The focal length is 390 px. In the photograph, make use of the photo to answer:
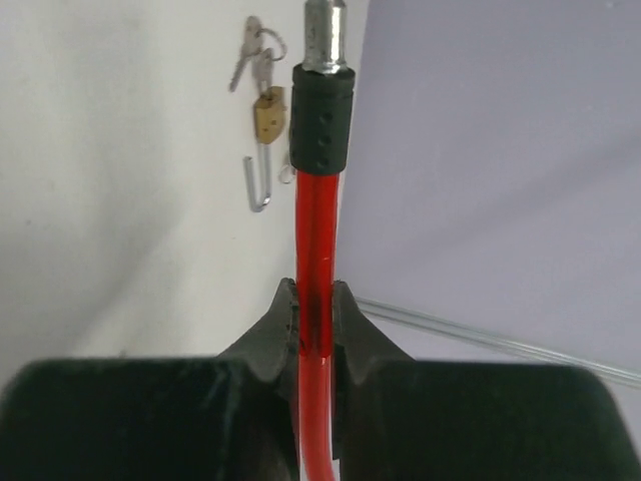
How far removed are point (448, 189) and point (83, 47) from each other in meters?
0.685

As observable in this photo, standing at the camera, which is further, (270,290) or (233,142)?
(270,290)

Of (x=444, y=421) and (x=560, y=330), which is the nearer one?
(x=444, y=421)

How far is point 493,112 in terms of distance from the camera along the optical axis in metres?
0.627

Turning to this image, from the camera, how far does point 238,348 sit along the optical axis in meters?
0.084

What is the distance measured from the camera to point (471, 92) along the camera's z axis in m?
0.619

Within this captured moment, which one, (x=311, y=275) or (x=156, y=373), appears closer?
(x=156, y=373)

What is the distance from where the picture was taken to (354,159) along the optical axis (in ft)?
2.441

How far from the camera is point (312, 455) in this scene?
12.9 centimetres

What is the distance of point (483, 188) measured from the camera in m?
0.707

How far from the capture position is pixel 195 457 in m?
0.033

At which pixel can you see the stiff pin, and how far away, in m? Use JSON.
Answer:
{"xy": [323, 40], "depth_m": 0.090}

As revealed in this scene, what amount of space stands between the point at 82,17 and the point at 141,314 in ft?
0.385

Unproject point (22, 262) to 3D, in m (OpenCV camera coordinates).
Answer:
(-0.086, 0.005, 0.111)

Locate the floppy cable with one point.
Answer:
(315, 230)

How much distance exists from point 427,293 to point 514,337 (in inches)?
8.96

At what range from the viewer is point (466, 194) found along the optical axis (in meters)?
0.722

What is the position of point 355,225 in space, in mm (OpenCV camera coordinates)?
(70, -37, 833)

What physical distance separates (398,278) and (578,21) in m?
0.550
